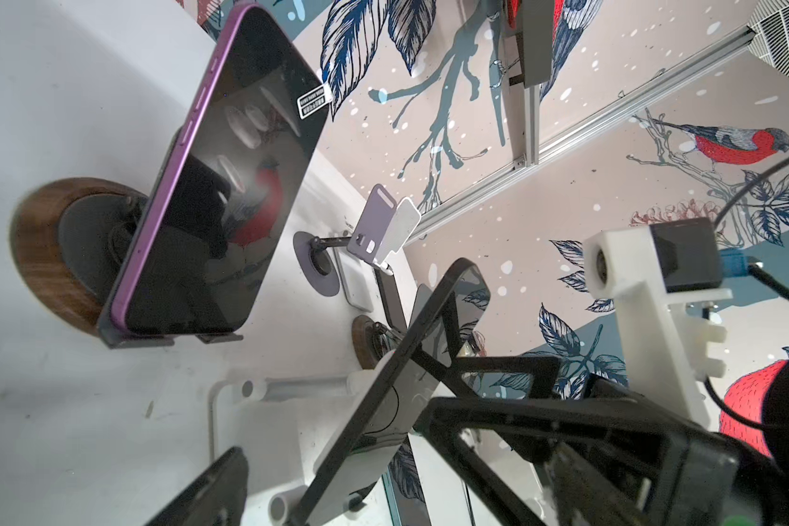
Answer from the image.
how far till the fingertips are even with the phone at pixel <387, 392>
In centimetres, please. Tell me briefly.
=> Still 4.7 cm.
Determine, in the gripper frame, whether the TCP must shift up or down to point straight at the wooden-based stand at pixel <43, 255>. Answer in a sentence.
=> The gripper should go up.
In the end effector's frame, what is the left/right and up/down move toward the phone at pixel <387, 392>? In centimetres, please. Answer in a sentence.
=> Go 0.4 cm left and 2.4 cm down.
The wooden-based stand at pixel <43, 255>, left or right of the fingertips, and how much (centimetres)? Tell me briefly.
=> Around 15.6 cm left.
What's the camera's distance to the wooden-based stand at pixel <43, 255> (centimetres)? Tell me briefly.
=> About 14.0 cm from the camera.
